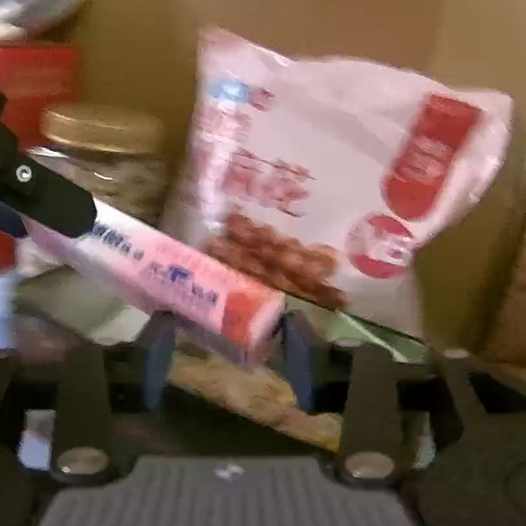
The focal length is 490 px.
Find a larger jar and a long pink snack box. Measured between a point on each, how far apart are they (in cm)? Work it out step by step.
Larger jar: pixel (106, 148), depth ≈ 32.1 cm
Long pink snack box: pixel (157, 272), depth ≈ 14.8 cm
Offset in the image plane ≈ 8.4 cm
Depth offset = 32.1 − 14.8 = 17.3 cm
Straight-line distance = √(offset in the image plane² + depth offset²) = √(8.4² + 17.3²) = 19.2 cm
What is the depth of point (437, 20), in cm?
30.9
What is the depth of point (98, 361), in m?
0.083
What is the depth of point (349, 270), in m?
0.287
